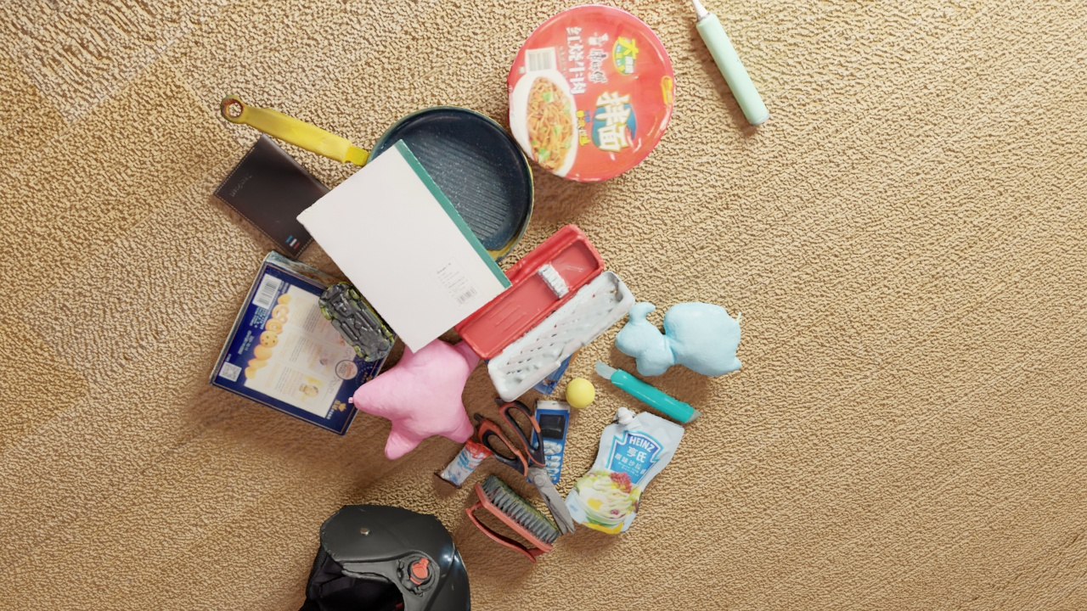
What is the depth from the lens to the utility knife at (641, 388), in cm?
108.0
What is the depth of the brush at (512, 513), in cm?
110.0
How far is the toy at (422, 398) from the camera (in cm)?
98.8
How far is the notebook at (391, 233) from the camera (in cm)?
89.2
